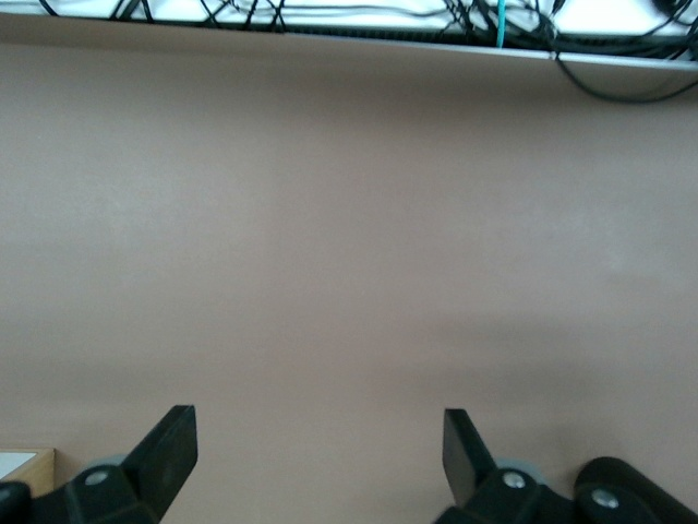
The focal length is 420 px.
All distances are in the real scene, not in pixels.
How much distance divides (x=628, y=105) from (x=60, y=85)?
0.751 metres

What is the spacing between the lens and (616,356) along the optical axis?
58.5 centimetres

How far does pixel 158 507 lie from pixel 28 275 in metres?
0.551

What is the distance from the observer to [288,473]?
0.564 meters

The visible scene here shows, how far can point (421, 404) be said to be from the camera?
0.571 metres

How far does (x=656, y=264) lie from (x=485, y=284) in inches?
9.64

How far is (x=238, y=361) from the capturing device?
55.5cm

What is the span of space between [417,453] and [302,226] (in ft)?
1.129

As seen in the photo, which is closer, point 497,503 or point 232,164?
point 497,503

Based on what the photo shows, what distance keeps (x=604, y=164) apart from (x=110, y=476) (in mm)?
649

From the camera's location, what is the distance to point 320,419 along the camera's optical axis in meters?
0.564

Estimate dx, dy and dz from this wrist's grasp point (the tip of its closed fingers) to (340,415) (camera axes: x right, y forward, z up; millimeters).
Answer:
(-4, 402, -144)

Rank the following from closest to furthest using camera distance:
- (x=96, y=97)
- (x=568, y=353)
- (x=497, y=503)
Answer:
(x=497, y=503)
(x=96, y=97)
(x=568, y=353)

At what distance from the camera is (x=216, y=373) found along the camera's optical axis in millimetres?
554

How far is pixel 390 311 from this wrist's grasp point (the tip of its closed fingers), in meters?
0.406

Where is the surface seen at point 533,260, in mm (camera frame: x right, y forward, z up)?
(248, 573, 5)

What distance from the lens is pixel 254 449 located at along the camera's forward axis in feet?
1.839

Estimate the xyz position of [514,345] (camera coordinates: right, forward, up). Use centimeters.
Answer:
(22.2, 57.6, -11.2)

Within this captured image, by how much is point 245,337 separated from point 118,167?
274 millimetres

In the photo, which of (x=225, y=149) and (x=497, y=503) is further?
(x=225, y=149)

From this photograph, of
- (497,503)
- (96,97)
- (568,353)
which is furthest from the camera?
(568,353)

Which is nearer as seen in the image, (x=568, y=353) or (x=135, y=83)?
(x=135, y=83)

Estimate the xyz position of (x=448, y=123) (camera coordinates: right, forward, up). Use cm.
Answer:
(12.9, 56.0, 18.6)

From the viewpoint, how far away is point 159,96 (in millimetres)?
538

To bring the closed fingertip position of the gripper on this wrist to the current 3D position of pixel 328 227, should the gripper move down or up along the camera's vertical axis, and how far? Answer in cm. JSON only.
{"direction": "up", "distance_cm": 10.7}

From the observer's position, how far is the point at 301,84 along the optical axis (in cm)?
54.8

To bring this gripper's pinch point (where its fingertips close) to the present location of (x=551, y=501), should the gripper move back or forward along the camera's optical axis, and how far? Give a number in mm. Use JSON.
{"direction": "back", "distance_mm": 61}
